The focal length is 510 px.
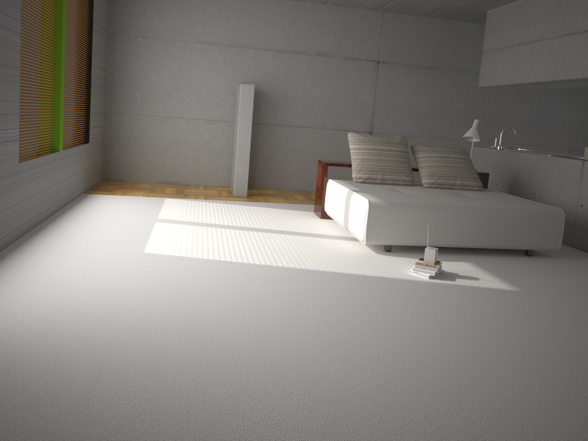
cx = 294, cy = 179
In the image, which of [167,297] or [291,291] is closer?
[167,297]

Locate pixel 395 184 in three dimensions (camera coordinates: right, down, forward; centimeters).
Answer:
(124, 5, 619)

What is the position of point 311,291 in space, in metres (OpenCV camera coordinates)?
(0.13, 0.81, 3.67)

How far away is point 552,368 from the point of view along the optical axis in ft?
9.00

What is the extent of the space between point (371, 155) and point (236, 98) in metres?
3.09

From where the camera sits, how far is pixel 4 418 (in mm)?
1950

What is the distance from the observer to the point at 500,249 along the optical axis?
5.51 meters

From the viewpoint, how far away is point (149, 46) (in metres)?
8.04

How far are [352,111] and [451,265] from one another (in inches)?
179

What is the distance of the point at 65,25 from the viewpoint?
5.50 metres

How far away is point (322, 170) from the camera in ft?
21.1

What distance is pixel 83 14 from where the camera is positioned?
7.24 metres

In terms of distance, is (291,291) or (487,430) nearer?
(487,430)

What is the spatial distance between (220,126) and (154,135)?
108 centimetres

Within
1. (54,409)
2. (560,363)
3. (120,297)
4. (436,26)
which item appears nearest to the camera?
(54,409)

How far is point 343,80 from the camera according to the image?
8.66 metres

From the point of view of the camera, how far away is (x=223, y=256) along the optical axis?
14.4 feet

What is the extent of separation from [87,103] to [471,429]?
7264 mm

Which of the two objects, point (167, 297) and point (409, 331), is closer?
point (409, 331)

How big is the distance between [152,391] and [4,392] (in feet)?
1.96

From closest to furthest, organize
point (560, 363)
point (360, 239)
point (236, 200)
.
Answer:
1. point (560, 363)
2. point (360, 239)
3. point (236, 200)

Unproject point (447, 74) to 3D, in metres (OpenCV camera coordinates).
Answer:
(2.71, -1.86, 8.98)

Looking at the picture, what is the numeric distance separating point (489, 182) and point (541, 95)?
9.21 ft
